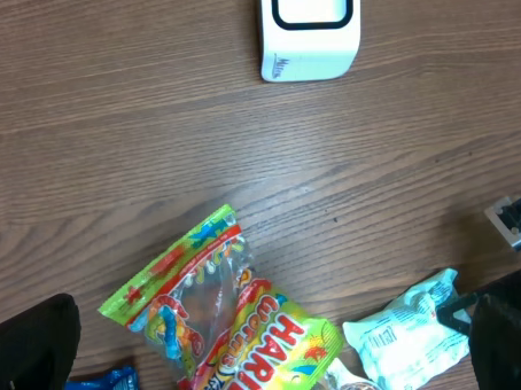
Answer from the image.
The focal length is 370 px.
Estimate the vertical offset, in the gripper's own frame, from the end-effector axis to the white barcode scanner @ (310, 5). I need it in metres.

up by 0.070 m

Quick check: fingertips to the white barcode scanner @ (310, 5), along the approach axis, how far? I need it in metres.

0.288 m

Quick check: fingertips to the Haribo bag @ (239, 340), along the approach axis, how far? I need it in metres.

0.139 m

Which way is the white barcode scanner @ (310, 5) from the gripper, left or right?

right

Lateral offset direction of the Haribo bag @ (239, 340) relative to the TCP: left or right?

left

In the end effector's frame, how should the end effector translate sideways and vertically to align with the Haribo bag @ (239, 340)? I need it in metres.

left by 0.024 m, then down by 0.167 m

